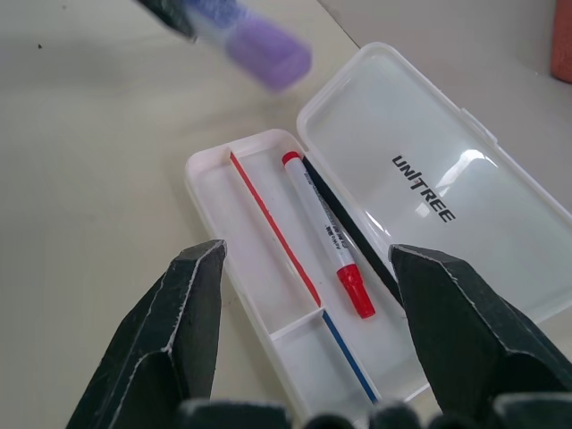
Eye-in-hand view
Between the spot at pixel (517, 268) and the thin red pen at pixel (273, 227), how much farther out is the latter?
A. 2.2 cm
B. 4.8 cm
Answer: B
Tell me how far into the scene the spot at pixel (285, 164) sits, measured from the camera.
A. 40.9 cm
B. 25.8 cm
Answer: B
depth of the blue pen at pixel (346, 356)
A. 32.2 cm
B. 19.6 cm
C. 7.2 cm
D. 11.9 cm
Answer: B
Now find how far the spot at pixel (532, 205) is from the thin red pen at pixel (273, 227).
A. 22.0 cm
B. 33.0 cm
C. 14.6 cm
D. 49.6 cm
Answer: C
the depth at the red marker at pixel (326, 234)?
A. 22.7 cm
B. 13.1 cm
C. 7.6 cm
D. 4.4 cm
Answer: A
